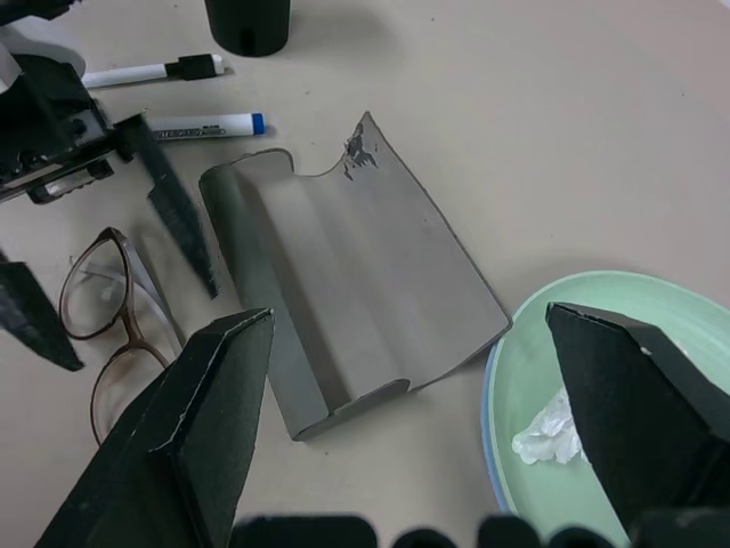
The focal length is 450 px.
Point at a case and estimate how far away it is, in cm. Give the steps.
Pixel: (341, 268)
Edges: (251, 307), (445, 218)
Size in the image = √((445 - 251)² + (307 - 218)²) = 213 px
True size ≈ 11.3 cm
Distance = focal length · true size / size in the image = 450 · 11.3 / 213 = 23.9 cm
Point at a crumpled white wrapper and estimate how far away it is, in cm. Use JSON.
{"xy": [546, 427], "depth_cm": 19.8}
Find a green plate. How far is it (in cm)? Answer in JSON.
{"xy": [530, 387], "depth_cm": 21.8}
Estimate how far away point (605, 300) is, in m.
0.249
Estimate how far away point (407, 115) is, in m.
0.324
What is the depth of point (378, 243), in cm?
25.4
